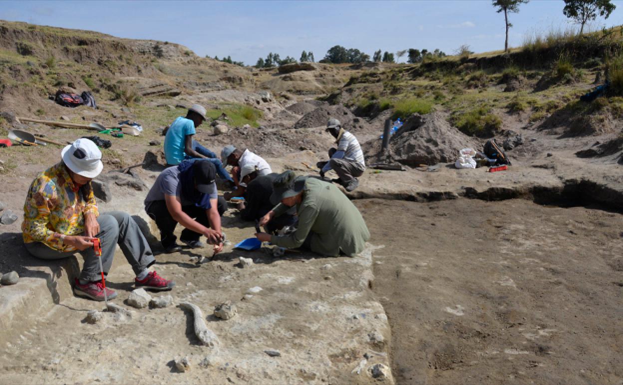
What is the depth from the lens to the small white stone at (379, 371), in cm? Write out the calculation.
Edges: (370, 371), (388, 371)
Real size parallel to the image plane ≈ 11.4 cm
Apparent size = 388 - 370 = 18 px
Focal length ≈ 460 px
Depth = focal length · real size / apparent size = 460 · 11.4 / 18 = 291.3 cm
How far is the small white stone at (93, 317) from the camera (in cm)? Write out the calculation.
Edges: (84, 318), (102, 317)
Real size parallel to the image plane ≈ 12.9 cm
Apparent size = √((102 - 84)² + (318 - 317)²) = 18 px
Depth = focal length · real size / apparent size = 460 · 12.9 / 18 = 329.7 cm
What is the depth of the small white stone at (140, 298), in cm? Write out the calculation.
Edges: (127, 298), (151, 298)
Real size parallel to the image plane ≈ 18.6 cm
Apparent size = 151 - 127 = 24 px
Depth = focal length · real size / apparent size = 460 · 18.6 / 24 = 356.5 cm
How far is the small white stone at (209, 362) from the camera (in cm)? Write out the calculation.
Edges: (199, 364), (220, 360)
Real size parallel to the image plane ≈ 13.2 cm
Apparent size = √((220 - 199)² + (364 - 360)²) = 21 px
Depth = focal length · real size / apparent size = 460 · 13.2 / 21 = 289.1 cm
